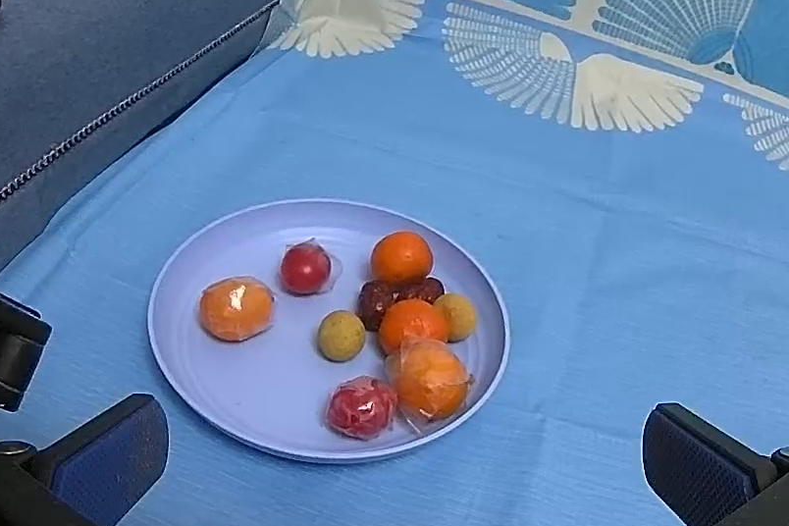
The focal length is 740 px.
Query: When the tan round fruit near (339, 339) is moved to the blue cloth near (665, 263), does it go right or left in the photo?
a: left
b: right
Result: b
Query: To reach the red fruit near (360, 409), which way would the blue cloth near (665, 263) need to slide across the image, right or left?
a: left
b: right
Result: a
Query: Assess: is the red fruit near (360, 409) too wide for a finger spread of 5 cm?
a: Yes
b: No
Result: b
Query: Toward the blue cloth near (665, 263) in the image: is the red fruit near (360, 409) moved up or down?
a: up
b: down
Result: a
